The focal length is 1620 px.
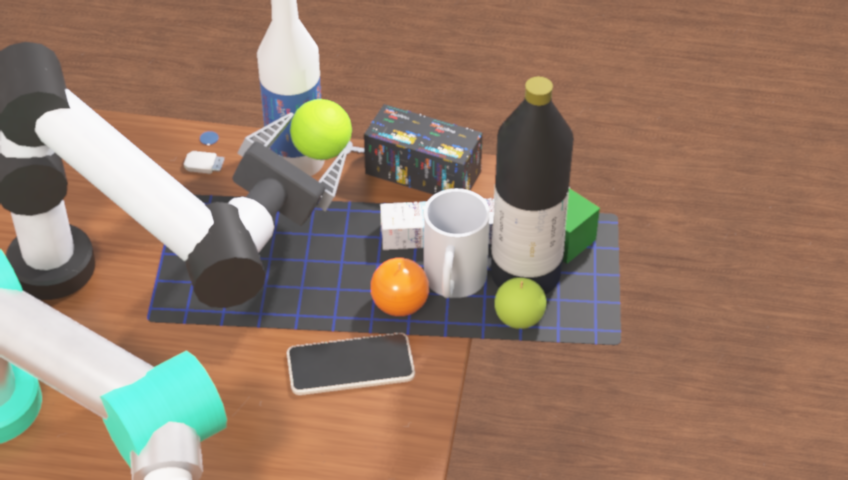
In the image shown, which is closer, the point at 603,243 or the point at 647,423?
the point at 603,243

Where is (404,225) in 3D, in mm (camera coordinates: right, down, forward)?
(-24, -18, 2034)

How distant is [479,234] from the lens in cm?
193.6

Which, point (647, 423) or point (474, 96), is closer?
point (647, 423)

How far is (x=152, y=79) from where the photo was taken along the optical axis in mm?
3453

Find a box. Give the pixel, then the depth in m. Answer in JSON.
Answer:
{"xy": [421, 151], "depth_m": 2.077}

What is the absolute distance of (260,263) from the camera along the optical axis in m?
1.797

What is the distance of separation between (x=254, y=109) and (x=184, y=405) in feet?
6.041

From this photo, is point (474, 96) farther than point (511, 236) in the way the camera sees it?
Yes

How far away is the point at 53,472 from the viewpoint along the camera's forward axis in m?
1.828

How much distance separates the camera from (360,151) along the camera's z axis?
2177 millimetres

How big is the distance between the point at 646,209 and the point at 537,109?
142.0 centimetres

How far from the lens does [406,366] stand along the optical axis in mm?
1921

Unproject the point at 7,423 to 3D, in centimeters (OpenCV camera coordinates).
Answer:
(-47.1, 20.7, 183.4)

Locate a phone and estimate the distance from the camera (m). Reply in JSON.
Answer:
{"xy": [350, 363], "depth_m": 1.924}

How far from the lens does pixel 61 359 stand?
1.630 m

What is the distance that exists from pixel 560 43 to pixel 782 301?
0.829 metres

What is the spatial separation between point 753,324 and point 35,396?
154.6cm

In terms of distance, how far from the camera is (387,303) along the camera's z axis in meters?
1.946
